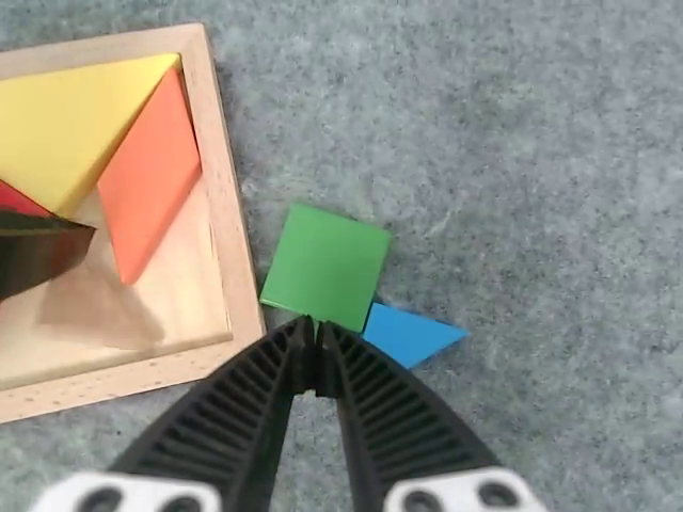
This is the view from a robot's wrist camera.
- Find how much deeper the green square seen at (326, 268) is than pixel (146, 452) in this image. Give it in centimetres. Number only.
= 8.2
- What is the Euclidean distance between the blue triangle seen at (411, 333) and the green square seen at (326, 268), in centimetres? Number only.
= 3.6
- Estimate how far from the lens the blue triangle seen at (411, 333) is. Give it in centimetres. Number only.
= 16.0
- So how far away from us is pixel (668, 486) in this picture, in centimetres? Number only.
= 16.7
